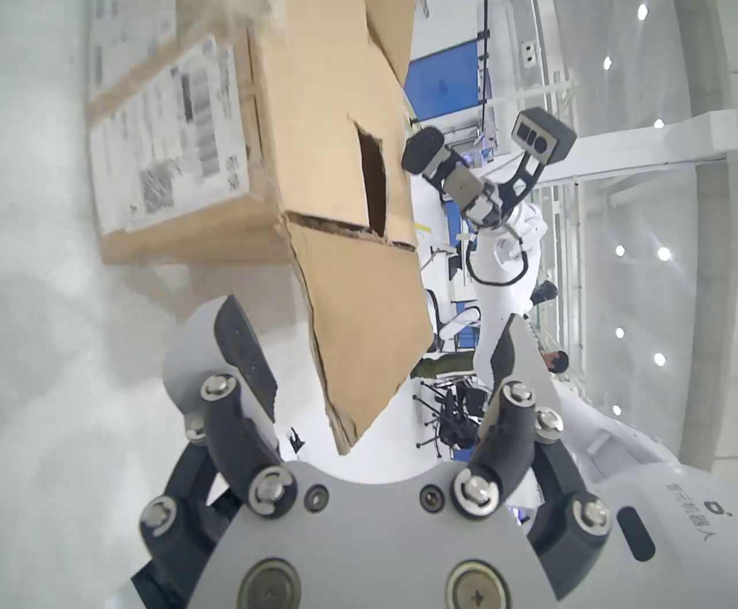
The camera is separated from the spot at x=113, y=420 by 18.2 cm.
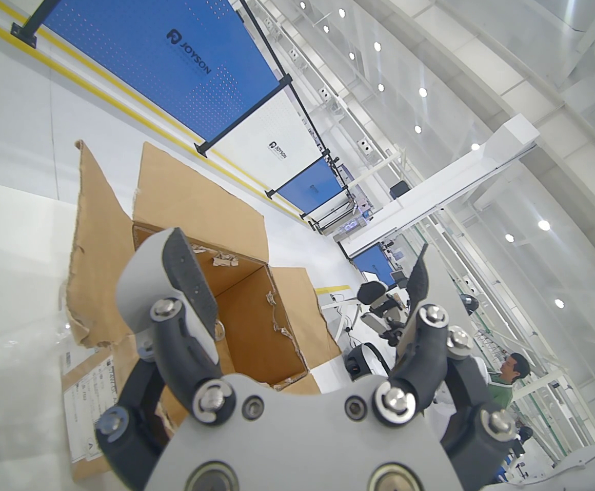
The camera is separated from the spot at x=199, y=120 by 226.8 cm.
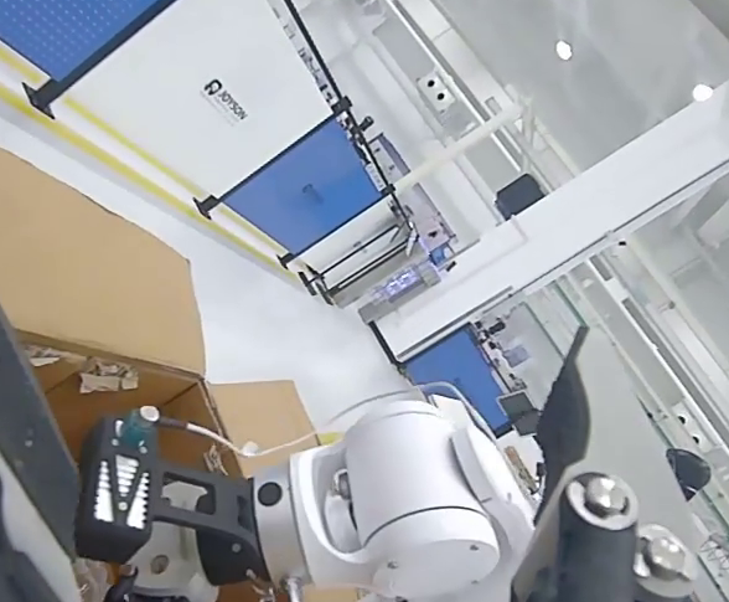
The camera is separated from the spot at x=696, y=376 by 722.1 cm.
